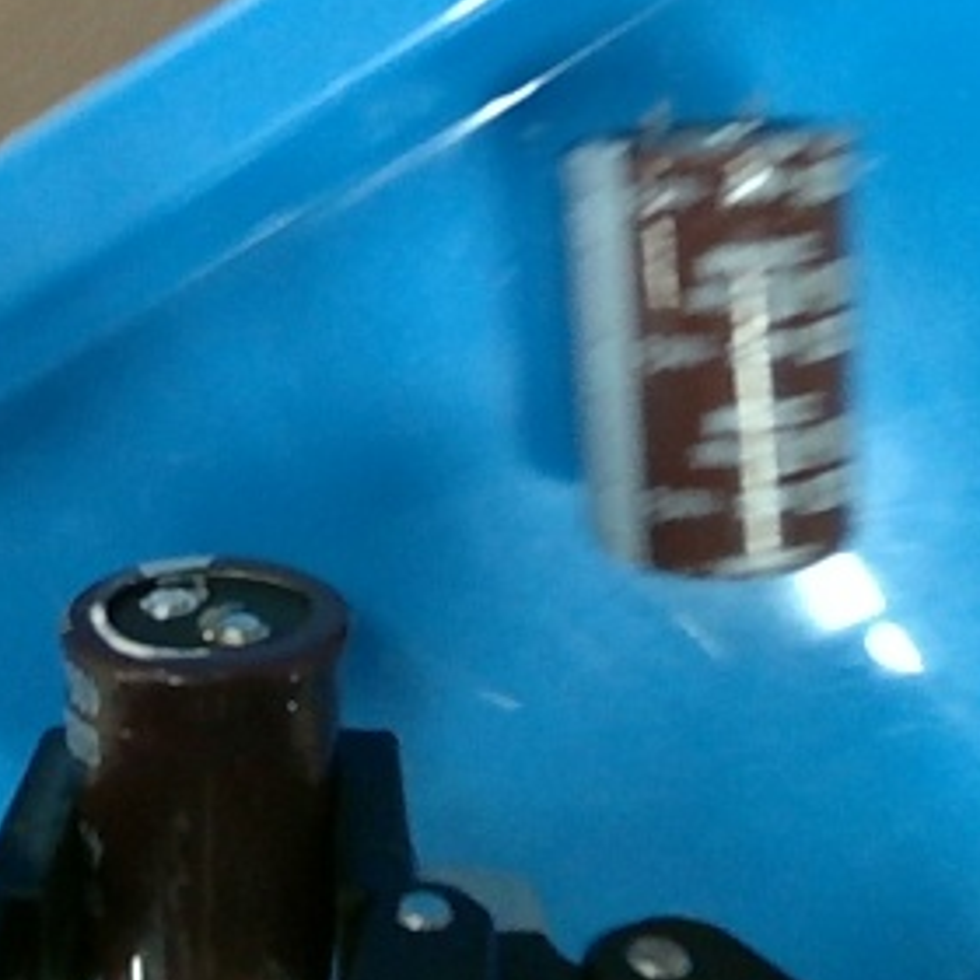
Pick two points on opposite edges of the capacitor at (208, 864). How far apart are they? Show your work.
Physical size ≈ 2.4 cm
Edge pixels: (92, 864), (330, 864)
Size in the image = 330 - 92 = 238 px
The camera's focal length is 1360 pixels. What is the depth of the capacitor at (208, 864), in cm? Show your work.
Distance = focal length * physical size / size in the image = 1360 * 2.4 / 238 = 13.7 cm
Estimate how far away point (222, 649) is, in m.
0.133
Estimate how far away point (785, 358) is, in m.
0.137
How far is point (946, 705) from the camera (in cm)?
17.7
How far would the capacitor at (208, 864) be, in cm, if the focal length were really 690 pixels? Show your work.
Distance = focal length * physical size / size in the image = 690 * 2.4 / 238 = 7.0 cm
